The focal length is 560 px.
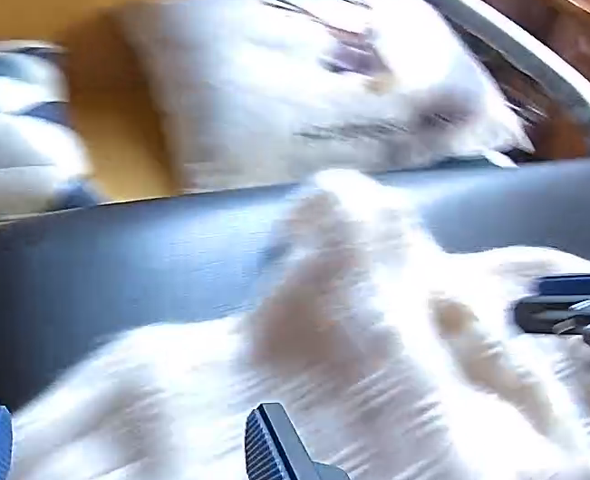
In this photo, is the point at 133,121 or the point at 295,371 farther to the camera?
the point at 133,121

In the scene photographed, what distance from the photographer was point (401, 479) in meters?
0.19

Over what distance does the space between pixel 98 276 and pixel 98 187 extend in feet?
1.17

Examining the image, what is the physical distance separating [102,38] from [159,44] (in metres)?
0.13

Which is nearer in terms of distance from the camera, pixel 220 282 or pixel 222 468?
pixel 222 468

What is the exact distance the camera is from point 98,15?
74.1 centimetres

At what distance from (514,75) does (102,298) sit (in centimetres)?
73.8

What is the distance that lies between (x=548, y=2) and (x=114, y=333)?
116.0cm

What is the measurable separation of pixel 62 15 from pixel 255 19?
0.28 metres

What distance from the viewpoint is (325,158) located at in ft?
2.29

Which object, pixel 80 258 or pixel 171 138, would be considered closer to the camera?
pixel 80 258

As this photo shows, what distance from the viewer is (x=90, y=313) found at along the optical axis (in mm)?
262

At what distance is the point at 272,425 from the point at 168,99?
24.43 inches

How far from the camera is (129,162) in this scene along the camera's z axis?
0.65m

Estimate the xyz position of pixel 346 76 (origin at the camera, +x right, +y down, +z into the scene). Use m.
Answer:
(0.075, -0.209, 0.710)

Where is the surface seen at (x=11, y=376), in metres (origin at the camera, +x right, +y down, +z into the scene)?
(-0.127, 0.063, 0.226)

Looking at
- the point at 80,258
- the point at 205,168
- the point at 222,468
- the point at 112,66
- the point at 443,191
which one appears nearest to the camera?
the point at 222,468

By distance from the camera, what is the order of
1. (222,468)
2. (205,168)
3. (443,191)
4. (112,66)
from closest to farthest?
(222,468) → (443,191) → (205,168) → (112,66)

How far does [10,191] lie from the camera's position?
50.1cm

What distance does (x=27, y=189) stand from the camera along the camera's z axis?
50.9 centimetres

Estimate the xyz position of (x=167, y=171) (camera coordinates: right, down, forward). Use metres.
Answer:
(-0.151, -0.083, 0.653)

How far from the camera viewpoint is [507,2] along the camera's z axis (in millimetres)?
1420

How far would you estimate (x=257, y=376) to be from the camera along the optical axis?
224 millimetres
